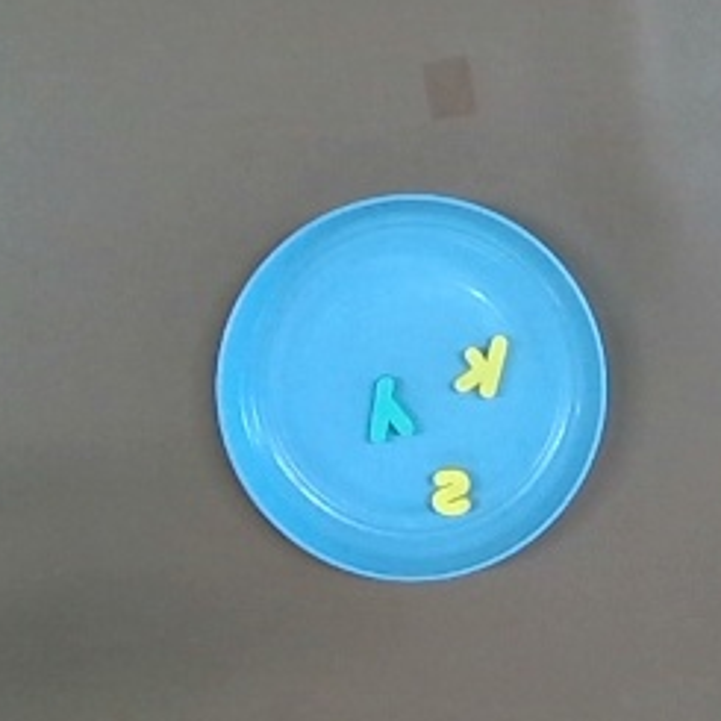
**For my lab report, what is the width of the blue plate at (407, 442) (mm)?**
198 millimetres

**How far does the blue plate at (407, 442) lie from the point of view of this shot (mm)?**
601 millimetres

